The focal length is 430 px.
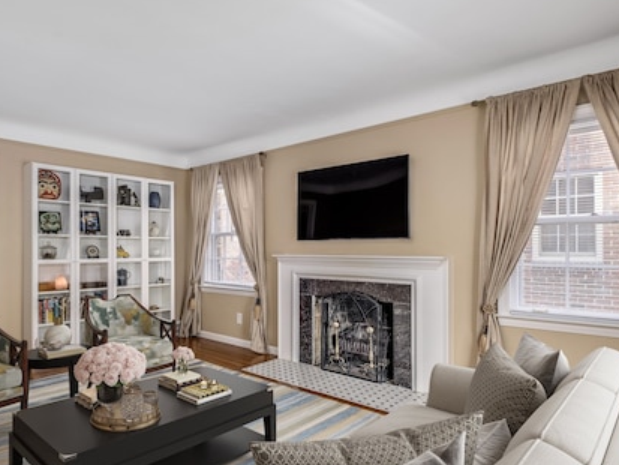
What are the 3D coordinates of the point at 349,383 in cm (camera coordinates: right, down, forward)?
(36, 139, 397)

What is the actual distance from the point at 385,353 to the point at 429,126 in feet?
6.76

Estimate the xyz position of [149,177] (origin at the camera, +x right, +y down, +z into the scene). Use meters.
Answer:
(-2.14, -0.72, 5.63)

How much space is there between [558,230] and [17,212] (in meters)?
5.06

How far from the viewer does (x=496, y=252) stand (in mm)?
3413

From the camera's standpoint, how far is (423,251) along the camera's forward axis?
12.8 feet

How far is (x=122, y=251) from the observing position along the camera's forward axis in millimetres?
5254

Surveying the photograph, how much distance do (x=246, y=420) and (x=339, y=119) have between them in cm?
309

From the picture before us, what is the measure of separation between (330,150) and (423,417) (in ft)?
9.96

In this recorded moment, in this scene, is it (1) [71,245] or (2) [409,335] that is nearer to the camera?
(2) [409,335]

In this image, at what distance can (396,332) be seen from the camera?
397 centimetres

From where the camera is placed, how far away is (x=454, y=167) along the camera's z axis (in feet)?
12.2

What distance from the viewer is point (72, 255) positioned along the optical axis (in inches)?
184

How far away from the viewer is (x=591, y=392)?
1.51 metres

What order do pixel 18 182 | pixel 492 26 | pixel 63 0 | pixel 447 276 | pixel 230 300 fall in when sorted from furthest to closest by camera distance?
1. pixel 230 300
2. pixel 18 182
3. pixel 447 276
4. pixel 492 26
5. pixel 63 0

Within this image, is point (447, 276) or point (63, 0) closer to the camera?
point (63, 0)

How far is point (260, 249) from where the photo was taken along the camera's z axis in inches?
201

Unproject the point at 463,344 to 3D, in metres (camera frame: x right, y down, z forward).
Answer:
(1.26, 0.92, 3.63)

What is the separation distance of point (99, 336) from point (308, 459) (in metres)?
3.09

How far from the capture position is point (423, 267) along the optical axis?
3819 mm

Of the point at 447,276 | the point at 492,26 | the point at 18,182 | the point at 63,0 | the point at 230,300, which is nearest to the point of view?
the point at 63,0

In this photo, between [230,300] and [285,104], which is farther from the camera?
[230,300]

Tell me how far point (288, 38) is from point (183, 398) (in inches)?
90.2
